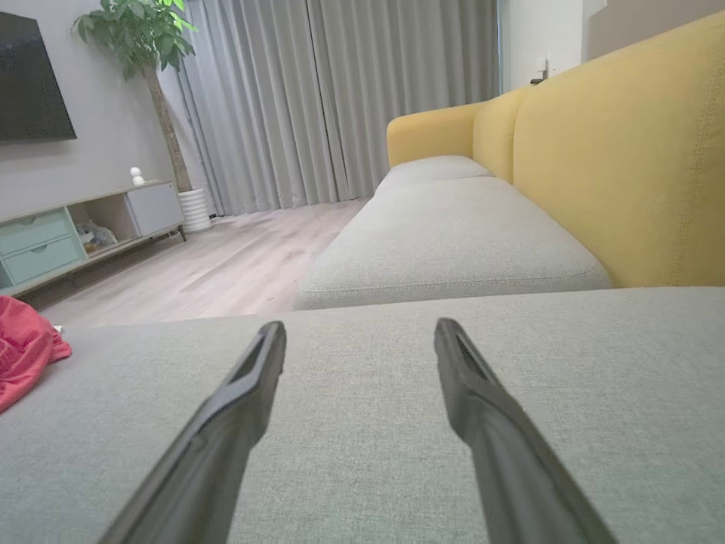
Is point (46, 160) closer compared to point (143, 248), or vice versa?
point (46, 160)

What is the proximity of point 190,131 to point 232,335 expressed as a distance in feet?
13.470

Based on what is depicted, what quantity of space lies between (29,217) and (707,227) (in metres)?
2.606

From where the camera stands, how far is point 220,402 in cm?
7.9

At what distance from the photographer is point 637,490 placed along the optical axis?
0.627ft

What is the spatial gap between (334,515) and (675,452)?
0.205 meters

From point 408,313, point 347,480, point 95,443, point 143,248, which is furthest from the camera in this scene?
point 143,248

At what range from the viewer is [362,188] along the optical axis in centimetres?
384.4

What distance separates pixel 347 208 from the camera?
3433mm

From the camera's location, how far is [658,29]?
1060 millimetres

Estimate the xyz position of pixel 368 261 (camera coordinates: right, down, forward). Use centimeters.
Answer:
(1.2, -2.0, 71.0)

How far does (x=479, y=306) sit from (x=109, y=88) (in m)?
3.574

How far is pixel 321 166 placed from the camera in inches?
151.04

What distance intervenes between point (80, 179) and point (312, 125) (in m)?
2.030

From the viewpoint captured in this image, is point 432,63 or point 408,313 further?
point 432,63

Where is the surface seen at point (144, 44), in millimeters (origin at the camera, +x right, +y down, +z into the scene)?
(-1696, -1773, 2932)

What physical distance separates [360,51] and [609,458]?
3858 mm

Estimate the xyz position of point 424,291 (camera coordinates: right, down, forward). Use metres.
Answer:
(0.105, 0.033, 0.628)

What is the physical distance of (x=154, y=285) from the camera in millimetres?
2055

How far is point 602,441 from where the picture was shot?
224mm

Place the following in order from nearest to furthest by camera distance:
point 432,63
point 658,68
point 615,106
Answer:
point 658,68, point 615,106, point 432,63

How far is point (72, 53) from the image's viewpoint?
8.604 ft

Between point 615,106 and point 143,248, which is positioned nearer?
point 615,106
